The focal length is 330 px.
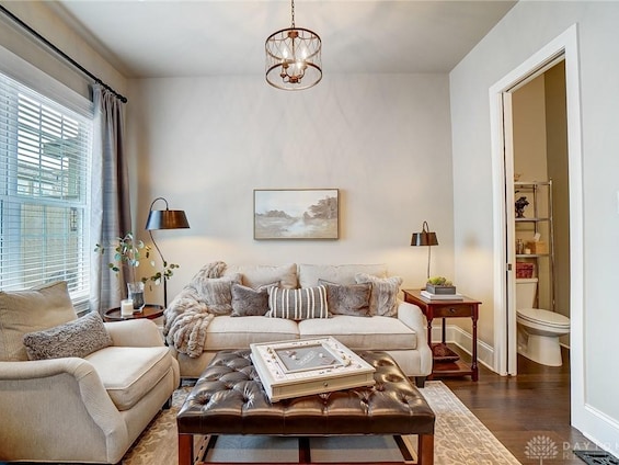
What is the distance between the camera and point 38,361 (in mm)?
1613

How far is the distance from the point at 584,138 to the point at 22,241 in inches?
148

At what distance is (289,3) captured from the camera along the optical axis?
2505mm

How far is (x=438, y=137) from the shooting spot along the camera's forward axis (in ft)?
12.3

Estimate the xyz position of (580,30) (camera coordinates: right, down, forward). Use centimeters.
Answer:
(165, -123, 210)

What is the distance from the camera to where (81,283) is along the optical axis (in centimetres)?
292

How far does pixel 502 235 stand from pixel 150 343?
2.94m

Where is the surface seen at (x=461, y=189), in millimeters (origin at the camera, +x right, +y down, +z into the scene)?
(1600, -457, 3583)

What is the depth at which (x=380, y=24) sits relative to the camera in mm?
2803

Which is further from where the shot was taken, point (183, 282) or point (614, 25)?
point (183, 282)

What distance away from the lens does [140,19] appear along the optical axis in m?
2.63

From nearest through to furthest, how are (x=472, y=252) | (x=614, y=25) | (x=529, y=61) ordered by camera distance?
1. (x=614, y=25)
2. (x=529, y=61)
3. (x=472, y=252)

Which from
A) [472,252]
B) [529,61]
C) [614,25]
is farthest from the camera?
[472,252]

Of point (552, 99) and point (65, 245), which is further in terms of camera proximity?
point (552, 99)

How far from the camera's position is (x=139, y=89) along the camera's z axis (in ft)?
12.0

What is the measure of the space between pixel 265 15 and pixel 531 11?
6.49 feet

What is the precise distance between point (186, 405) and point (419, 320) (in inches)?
75.5

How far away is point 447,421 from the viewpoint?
2192mm

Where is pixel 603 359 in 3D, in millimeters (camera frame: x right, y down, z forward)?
(1686, 728, 1990)

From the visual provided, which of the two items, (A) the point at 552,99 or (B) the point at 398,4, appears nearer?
(B) the point at 398,4

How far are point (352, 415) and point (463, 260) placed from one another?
2.60 meters

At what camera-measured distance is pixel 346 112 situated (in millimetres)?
3694

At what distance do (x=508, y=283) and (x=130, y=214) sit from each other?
374 cm
